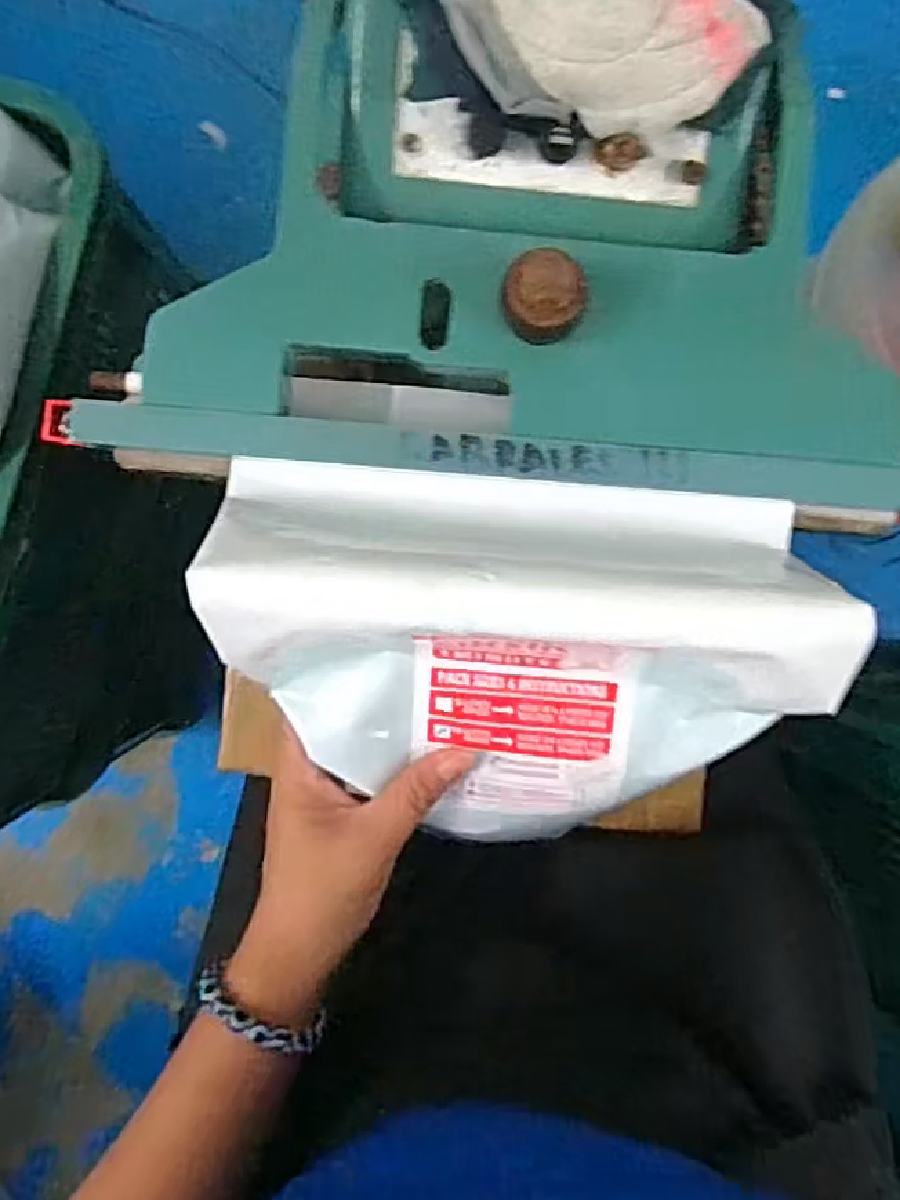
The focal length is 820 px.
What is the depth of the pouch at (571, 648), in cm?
34.3
